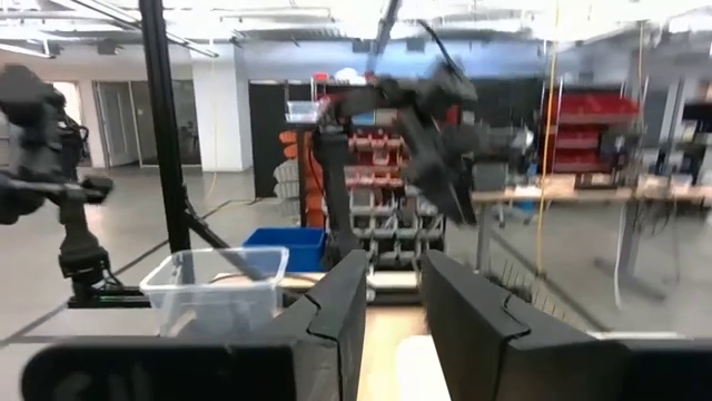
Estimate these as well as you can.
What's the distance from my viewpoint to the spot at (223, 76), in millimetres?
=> 5328 millimetres
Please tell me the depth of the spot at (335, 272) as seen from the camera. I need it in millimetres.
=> 89 millimetres
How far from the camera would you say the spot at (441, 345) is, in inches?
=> 3.4 inches
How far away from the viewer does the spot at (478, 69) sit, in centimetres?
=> 514.5 centimetres
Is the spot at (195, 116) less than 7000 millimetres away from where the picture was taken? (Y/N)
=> Y
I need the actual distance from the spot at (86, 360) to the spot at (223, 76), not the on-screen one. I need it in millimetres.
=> 5952 millimetres
